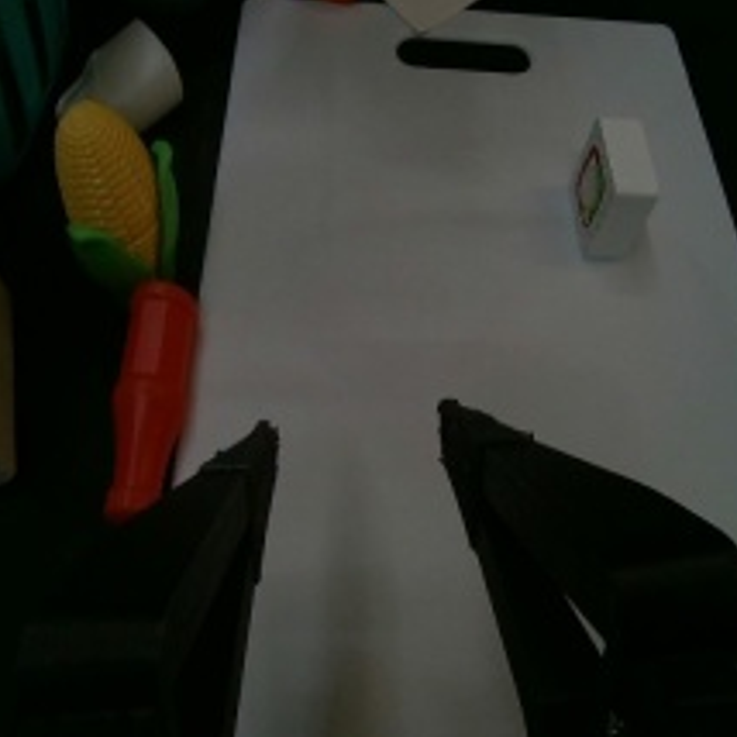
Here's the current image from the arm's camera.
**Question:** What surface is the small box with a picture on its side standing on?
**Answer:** A white cutting board

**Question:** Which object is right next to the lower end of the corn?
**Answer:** A red bottle-shaped object

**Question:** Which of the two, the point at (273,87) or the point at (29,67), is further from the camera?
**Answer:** the point at (273,87)

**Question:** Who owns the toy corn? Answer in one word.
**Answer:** Unknown

